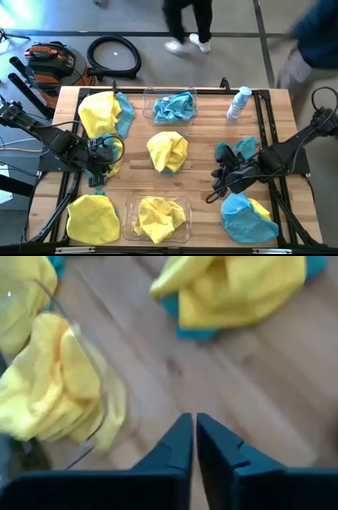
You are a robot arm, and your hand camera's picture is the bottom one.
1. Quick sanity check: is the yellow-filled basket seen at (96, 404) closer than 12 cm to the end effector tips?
nope
